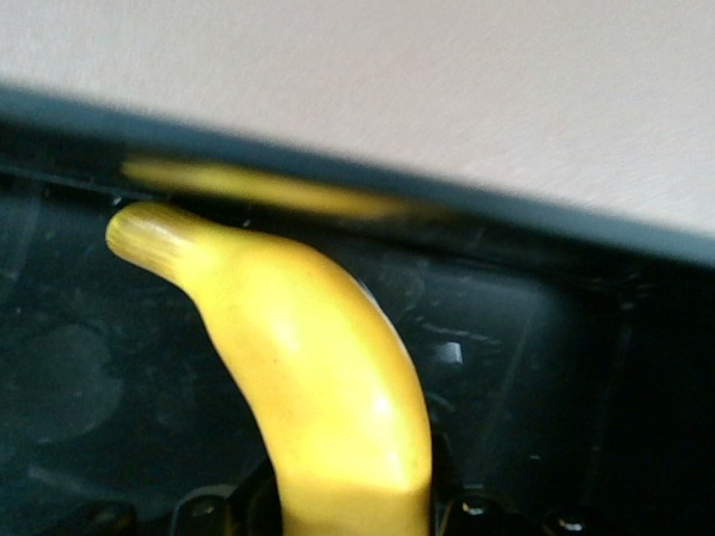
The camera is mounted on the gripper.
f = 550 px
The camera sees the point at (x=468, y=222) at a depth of 118 millimeters.
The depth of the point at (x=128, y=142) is 100 millimeters.
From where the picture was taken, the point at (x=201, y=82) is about 154 millimeters away.
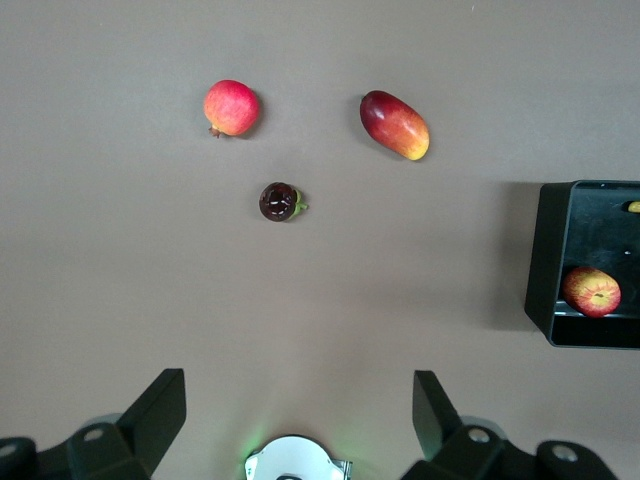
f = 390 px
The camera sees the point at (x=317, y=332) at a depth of 687 millimeters.
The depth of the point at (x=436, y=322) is 671 millimeters.
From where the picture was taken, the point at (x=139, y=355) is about 718 millimeters away.
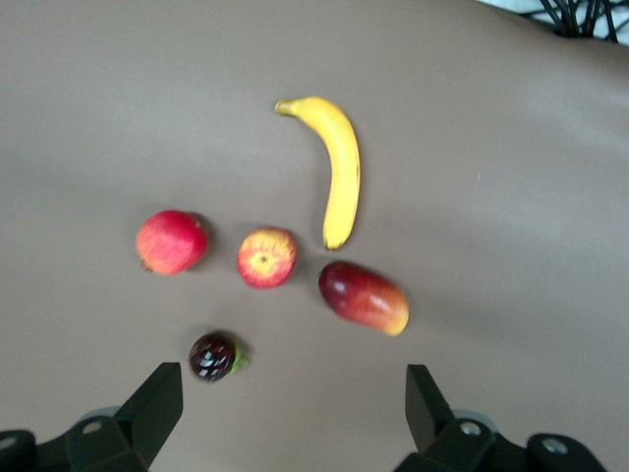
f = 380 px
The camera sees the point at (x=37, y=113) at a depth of 484 millimeters.
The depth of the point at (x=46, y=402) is 547 millimeters.
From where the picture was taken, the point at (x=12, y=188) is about 501 millimeters away.
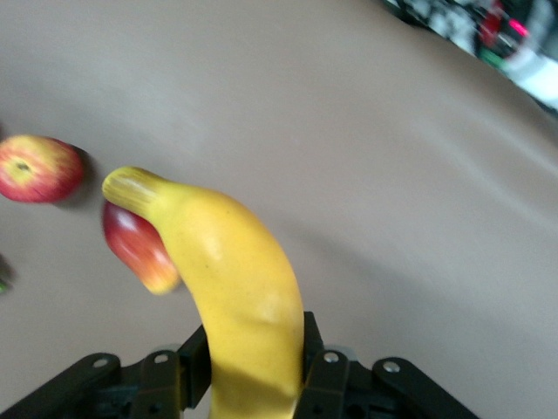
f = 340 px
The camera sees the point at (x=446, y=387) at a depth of 437 millimeters.
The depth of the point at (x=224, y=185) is 398 millimeters.
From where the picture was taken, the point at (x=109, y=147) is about 389 millimeters away.
